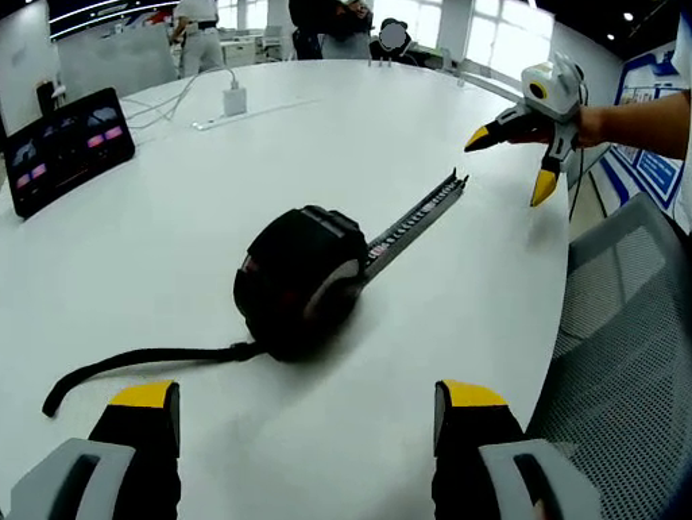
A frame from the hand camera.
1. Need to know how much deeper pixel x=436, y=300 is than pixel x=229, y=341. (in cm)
5.3 cm.
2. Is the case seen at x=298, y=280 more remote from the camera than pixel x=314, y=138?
No.
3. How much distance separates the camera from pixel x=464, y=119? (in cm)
68.6 cm.
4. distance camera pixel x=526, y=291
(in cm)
25.6 cm.
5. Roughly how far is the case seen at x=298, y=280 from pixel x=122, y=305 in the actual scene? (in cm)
16.5 cm.
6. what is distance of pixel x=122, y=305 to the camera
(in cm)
17.6 cm.
